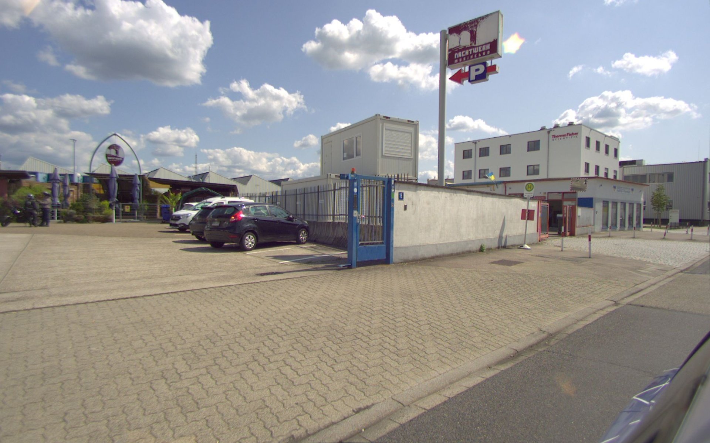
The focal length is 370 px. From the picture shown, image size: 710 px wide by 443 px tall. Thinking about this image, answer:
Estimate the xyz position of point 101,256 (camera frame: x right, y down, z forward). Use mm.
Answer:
(-6398, 965, 9452)

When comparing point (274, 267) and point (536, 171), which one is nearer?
point (274, 267)

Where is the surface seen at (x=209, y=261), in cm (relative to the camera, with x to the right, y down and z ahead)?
(-346, 104, 905)

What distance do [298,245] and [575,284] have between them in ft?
27.0

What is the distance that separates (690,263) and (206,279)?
15892 millimetres

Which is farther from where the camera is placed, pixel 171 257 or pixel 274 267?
pixel 171 257

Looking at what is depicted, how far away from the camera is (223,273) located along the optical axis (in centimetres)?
744

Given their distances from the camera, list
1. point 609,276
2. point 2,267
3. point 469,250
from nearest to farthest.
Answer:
point 2,267 → point 609,276 → point 469,250

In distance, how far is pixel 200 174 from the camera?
76250 millimetres

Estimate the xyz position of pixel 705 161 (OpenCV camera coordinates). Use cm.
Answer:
(5863, -884, 6053)

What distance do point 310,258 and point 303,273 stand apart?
7.75 ft

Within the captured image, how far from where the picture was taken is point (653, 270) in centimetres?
1043

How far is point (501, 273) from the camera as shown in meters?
8.38

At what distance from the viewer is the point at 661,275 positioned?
9.89 metres

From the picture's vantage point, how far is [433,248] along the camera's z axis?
10199 mm

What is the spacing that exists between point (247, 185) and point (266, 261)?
70.5m

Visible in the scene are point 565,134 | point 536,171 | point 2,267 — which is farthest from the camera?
point 536,171

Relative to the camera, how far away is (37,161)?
2183 inches

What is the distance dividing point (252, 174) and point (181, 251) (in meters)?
68.4

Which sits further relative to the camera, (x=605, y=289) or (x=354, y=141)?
(x=354, y=141)

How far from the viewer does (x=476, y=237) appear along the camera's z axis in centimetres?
1236

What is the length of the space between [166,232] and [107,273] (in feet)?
39.4

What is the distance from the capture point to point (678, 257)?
562 inches
